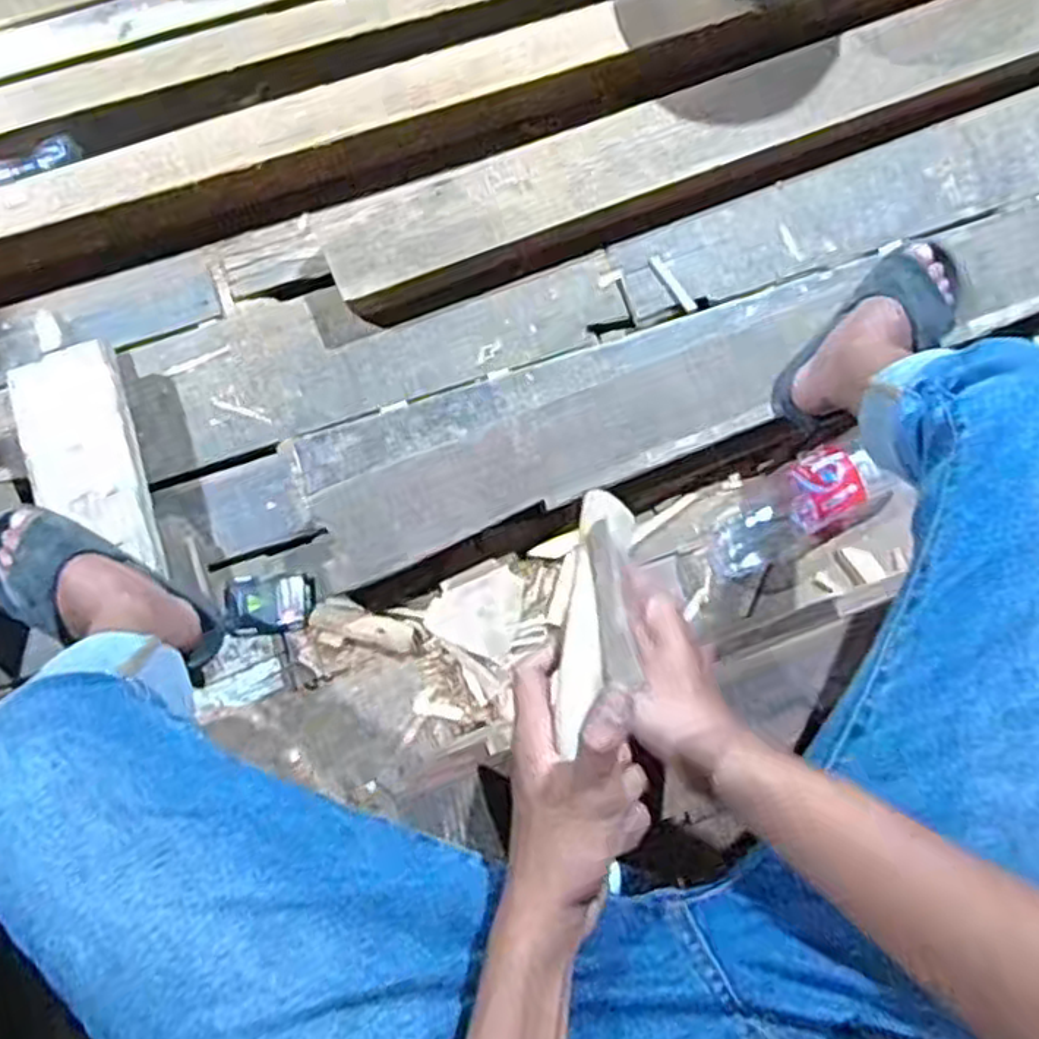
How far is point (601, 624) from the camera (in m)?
0.522
